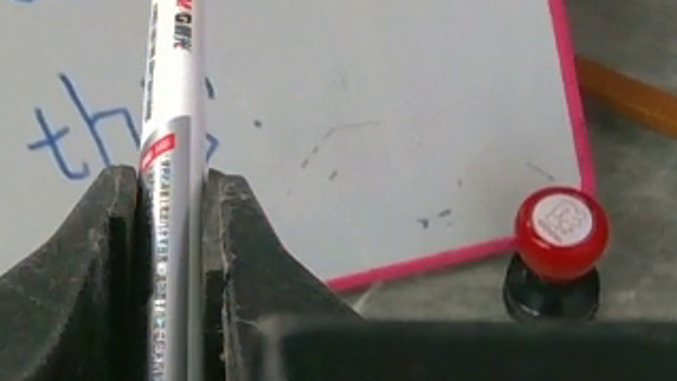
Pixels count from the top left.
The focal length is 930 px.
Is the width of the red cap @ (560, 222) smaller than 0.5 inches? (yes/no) No.
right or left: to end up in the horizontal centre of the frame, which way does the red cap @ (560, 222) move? Left.
